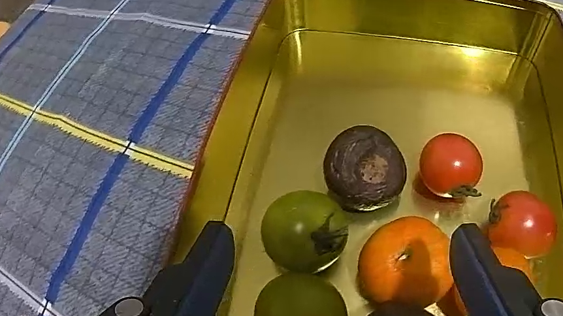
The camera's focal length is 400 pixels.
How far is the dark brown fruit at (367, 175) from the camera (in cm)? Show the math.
True span ≈ 3.9 cm
Endpoints: (341, 131), (385, 205)
Apparent span = √((385 − 341)² + (205 − 131)²) = 86 px
Depth = focal length × true span ÷ apparent span = 400 × 3.9 ÷ 86 = 18.1 cm
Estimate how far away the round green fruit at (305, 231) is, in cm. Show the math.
True span ≈ 3.6 cm
Endpoints: (260, 228), (348, 234)
Apparent span = √((348 − 260)² + (234 − 228)²) = 88 px
Depth = focal length × true span ÷ apparent span = 400 × 3.6 ÷ 88 = 16.4 cm
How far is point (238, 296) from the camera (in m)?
0.167
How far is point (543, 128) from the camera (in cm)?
22.2
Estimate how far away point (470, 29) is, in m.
0.248
